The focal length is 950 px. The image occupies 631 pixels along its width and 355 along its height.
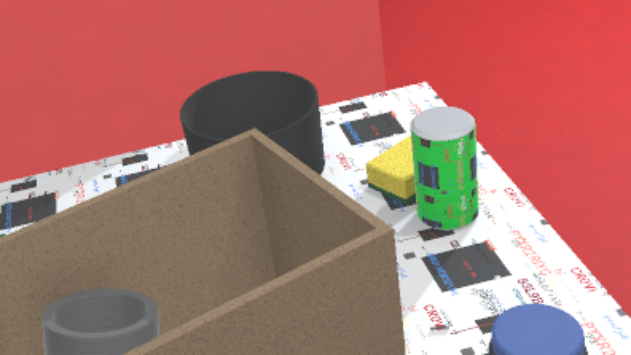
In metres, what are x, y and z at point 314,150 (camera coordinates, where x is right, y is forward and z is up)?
(-0.001, 1.147, 0.033)

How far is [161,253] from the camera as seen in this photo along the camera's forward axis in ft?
2.760

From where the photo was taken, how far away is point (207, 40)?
1.474 metres

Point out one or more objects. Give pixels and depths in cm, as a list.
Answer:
- can (445,167): 101.0 cm

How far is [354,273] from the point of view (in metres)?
0.703

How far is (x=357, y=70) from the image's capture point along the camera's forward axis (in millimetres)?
1574

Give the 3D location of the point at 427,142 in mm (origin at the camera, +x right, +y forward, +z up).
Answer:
(114, 999, 36)

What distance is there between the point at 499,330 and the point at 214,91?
601 mm

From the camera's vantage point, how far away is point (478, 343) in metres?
0.914

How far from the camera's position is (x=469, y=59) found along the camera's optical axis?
269.0 centimetres

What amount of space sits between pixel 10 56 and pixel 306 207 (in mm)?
778

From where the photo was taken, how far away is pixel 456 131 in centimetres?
99.5

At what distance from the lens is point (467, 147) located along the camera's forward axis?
1.006 meters
